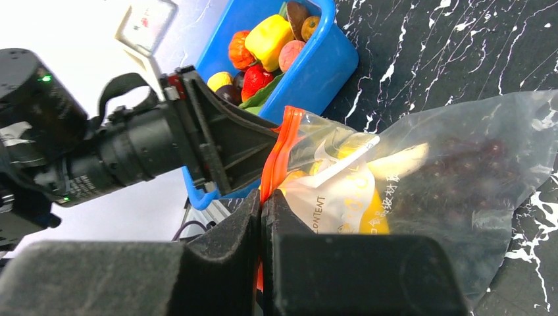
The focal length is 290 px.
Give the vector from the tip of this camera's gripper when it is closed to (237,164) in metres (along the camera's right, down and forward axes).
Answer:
(-0.027, -0.014, 0.092)

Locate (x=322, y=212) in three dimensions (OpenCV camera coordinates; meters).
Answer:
(0.023, 0.027, 0.151)

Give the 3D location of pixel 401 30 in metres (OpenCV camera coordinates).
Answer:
(0.176, -0.188, 0.410)

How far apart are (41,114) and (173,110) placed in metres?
0.08

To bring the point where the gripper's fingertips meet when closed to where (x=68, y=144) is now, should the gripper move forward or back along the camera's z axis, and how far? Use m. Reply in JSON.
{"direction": "forward", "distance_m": 0.044}

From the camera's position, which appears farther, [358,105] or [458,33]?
[358,105]

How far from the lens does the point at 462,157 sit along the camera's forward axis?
12.13 inches

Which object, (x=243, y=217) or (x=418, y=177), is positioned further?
(x=418, y=177)

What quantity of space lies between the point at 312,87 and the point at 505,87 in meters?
0.23

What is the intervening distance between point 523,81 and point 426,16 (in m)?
0.16

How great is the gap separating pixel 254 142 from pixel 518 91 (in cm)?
27.9

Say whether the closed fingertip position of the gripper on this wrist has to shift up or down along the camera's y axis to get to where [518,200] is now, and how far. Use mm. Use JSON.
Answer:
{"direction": "down", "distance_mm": 22}

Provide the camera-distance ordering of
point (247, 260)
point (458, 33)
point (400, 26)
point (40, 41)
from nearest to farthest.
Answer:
point (247, 260)
point (458, 33)
point (400, 26)
point (40, 41)

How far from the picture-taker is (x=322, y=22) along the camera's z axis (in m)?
0.35

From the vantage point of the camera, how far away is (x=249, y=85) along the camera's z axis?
1.756ft

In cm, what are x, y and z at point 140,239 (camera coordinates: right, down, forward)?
(-36.9, 20.9, 75.4)

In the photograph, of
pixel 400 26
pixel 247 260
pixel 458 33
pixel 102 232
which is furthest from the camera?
pixel 102 232

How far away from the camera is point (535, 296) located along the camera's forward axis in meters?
0.25

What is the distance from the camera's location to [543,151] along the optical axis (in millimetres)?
269

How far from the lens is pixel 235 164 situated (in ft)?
0.78

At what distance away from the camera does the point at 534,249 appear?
0.26 m

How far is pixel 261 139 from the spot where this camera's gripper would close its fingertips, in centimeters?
10.0

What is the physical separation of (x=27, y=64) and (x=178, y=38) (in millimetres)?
514

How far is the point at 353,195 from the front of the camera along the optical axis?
0.16 metres

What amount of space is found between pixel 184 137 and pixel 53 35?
1.638ft

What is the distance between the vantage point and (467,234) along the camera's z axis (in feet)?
0.96

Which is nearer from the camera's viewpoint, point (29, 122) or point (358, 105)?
point (29, 122)
